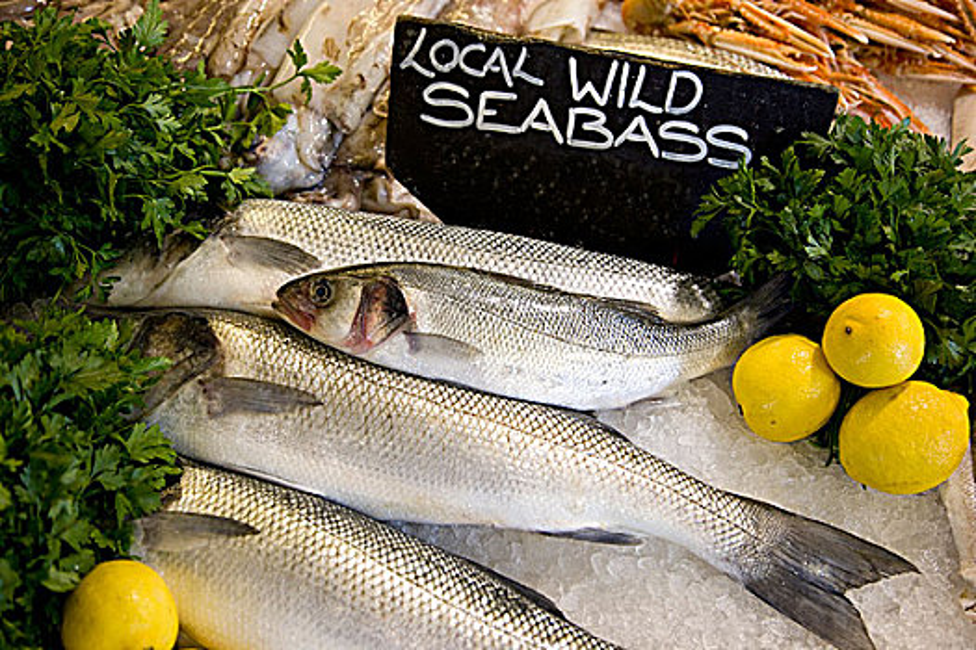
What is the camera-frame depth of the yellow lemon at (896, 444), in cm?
62.0
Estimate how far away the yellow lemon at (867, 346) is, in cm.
61.6
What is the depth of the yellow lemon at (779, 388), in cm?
64.2
